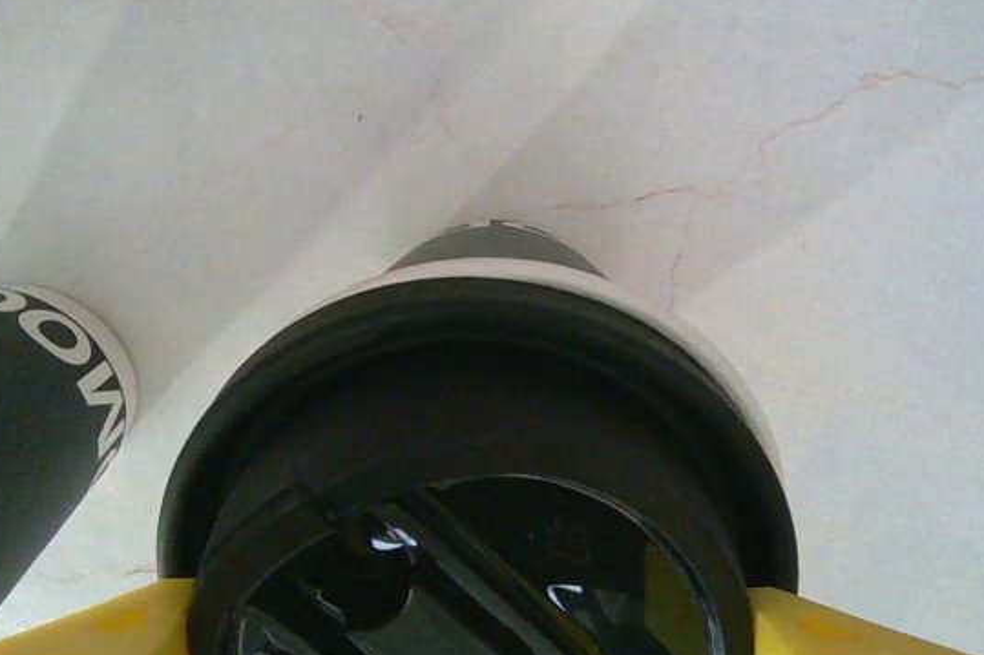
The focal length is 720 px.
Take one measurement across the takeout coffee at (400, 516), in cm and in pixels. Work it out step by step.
True size ≈ 8.3 cm
Edges: (161, 516), (789, 516)
Size in the image = 789 - 161 = 628 px
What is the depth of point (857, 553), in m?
0.230
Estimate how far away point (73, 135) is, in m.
0.193
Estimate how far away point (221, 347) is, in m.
0.214
